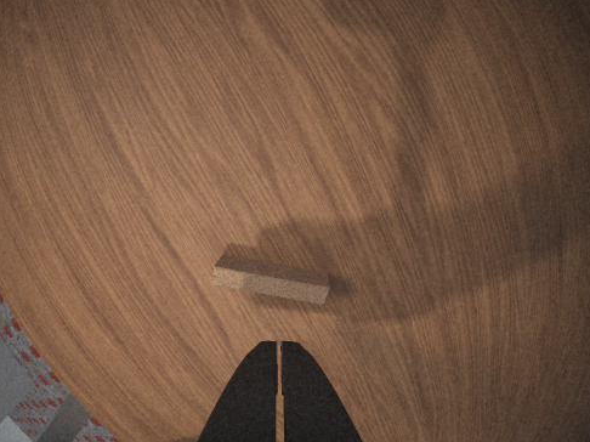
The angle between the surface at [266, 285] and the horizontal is 0°.
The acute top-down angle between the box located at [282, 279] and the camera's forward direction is 84°.
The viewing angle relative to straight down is 14°.
